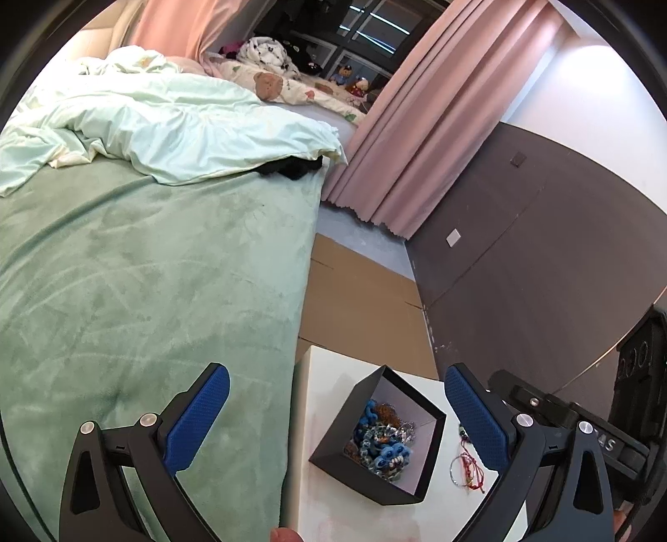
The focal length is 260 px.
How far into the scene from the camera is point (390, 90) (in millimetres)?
1054

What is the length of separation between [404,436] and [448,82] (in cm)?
160.7

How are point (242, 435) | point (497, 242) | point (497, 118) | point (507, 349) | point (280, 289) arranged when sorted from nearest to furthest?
point (242, 435) → point (280, 289) → point (507, 349) → point (497, 242) → point (497, 118)

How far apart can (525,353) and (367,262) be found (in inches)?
36.60

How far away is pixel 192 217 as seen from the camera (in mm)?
342

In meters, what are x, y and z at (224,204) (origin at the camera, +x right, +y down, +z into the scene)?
(-0.192, -0.150, 0.401)

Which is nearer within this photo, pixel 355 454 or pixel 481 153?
pixel 355 454

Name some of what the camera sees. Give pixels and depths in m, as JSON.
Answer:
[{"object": "crumpled pale duvet", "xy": [167, 125], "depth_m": 0.364}, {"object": "green cover", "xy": [146, 292], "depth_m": 0.228}, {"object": "small white table", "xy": [329, 375], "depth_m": 0.288}, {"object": "black open box", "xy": [421, 459], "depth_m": 0.222}, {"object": "dark wall", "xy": [521, 250], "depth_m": 0.866}]

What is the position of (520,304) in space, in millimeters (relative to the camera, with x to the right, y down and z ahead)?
(712, 54, 804)

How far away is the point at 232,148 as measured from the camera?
1.553 ft

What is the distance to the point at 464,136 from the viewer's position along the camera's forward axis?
1.199m

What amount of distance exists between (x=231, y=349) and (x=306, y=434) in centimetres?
11.5

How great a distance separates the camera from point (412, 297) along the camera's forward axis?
1397mm

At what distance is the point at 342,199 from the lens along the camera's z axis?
1.552 m

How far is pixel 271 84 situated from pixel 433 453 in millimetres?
1743

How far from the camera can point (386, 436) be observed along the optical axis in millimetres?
225

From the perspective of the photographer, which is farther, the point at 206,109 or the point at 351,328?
the point at 351,328

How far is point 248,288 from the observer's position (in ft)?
1.031
